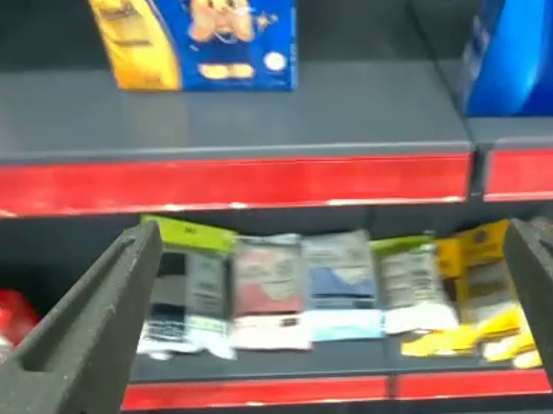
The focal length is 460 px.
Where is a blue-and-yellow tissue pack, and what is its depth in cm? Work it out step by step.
Location: (187, 43)
Edges: (105, 44), (294, 44)
Size in pixels = 294 − 105 = 189 px
Real size ≈ 16.2 cm
Distance from the camera = focal length × real size / size in pixels = 460 × 16.2 / 189 = 39.4 cm
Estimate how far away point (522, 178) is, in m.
0.39
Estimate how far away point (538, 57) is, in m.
0.36
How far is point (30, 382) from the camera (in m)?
0.07
